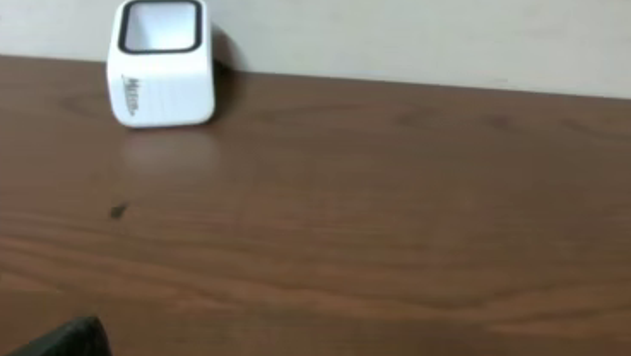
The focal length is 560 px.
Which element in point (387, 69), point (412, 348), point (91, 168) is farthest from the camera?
point (387, 69)

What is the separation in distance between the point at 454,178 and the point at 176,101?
25.0 cm

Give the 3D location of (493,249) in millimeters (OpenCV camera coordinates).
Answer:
(120, 48, 365)

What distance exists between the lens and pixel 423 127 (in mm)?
512

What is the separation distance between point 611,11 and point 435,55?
7.19 inches

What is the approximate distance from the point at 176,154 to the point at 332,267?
19.0 cm

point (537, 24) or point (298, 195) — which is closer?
point (298, 195)

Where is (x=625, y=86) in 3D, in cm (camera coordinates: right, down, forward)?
(33.3, -9.8, 55.9)

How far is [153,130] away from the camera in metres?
0.515

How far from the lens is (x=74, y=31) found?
0.644m

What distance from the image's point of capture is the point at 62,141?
0.500 meters

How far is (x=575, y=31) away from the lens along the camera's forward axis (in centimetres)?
53.8

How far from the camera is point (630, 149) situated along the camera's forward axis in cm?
47.3

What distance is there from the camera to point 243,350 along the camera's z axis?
305mm

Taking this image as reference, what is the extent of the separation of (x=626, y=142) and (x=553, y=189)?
126 mm

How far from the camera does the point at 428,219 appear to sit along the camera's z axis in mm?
395

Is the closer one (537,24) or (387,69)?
(537,24)

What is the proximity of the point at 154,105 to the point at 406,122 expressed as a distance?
0.227 m

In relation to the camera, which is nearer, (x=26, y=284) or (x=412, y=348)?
(x=412, y=348)

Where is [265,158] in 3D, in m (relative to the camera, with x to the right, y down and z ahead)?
(-0.040, -0.017, 0.472)

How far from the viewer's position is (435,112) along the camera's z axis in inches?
21.26

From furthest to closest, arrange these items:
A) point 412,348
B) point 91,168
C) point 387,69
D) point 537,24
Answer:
point 387,69 > point 537,24 > point 91,168 > point 412,348

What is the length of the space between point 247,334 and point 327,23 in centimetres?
37.1
